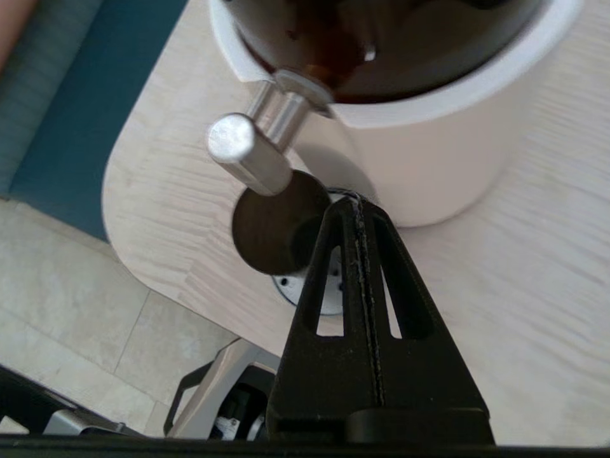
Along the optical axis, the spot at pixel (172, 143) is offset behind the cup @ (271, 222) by 243 millimeters.
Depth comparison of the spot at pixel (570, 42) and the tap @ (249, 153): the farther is the spot at pixel (570, 42).
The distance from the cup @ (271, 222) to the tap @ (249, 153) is 102 millimeters.
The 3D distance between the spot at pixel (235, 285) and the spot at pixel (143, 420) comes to 1094 millimeters.
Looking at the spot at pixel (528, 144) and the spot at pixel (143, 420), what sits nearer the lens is the spot at pixel (528, 144).
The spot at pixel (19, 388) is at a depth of 570 millimeters.
